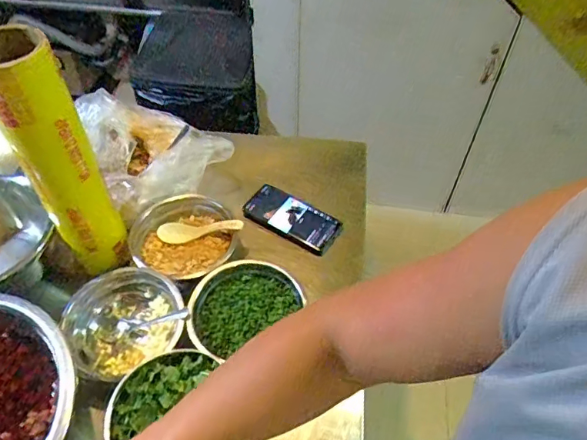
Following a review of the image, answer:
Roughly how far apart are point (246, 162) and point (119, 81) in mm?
1870

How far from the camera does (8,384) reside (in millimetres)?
603

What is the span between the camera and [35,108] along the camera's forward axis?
20.57 inches

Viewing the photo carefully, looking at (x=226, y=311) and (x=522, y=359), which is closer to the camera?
(x=522, y=359)

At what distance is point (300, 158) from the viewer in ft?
3.071

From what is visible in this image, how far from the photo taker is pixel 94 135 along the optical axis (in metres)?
0.844

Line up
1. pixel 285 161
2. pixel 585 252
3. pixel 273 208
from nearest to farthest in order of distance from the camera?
pixel 585 252
pixel 273 208
pixel 285 161

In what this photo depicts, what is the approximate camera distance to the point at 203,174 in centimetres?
86.1

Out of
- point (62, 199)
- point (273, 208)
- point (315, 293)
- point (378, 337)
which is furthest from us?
point (273, 208)

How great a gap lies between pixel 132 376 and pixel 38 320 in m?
0.141

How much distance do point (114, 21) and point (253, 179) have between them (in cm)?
176.9

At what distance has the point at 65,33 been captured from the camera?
232.0 centimetres

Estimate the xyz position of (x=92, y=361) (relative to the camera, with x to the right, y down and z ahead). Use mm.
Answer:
(-274, 193, 663)

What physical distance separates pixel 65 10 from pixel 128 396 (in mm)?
2224

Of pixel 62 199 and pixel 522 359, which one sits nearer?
pixel 522 359

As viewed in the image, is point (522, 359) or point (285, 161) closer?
point (522, 359)

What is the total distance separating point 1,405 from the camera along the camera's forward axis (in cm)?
58.8

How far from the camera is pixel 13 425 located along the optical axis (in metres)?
0.573

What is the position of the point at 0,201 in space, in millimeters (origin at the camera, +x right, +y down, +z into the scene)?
(-447, -28, 741)

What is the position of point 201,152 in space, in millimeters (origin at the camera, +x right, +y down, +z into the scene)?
(-156, -114, 822)

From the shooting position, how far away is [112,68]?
96.29 inches

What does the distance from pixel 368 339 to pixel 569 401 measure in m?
0.178

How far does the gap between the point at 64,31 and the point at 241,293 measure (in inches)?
85.15
